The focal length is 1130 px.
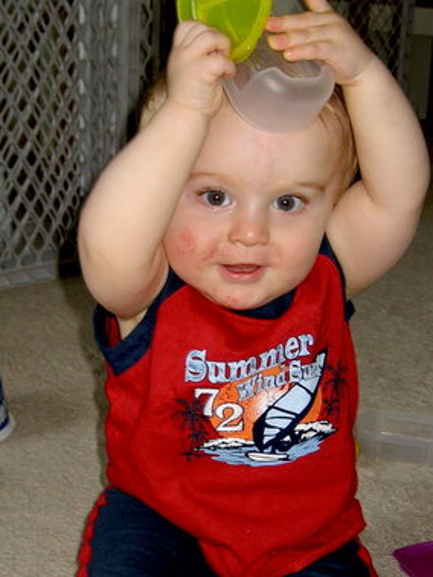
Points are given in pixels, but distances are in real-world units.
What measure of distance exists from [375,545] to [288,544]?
225mm

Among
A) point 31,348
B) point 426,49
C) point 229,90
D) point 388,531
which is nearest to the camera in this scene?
point 229,90

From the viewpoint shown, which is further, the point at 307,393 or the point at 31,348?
the point at 31,348

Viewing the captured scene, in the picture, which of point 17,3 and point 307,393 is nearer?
point 307,393

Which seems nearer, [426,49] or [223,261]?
[223,261]

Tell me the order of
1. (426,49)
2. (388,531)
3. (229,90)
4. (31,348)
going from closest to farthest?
(229,90), (388,531), (31,348), (426,49)

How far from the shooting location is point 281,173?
827mm

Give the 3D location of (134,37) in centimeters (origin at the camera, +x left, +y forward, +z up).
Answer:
(13, 181, 39)

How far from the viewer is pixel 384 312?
5.80 feet

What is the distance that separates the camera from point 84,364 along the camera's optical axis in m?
1.52

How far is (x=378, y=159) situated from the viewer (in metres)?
0.89

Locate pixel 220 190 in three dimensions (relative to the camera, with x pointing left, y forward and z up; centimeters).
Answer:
(0, 84, 7)

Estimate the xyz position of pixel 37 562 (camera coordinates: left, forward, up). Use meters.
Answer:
(0.17, 1.05, -0.26)

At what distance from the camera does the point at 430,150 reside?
295cm

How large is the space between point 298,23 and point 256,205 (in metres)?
0.13

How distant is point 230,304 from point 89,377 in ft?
2.05

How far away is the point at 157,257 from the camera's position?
881mm

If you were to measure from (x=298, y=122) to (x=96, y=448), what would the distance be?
585 millimetres

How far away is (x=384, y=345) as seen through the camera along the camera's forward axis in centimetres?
163

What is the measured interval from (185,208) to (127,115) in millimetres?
1036

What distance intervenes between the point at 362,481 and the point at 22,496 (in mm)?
374

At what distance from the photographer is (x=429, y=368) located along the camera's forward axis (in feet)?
5.12

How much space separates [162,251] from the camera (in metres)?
0.89
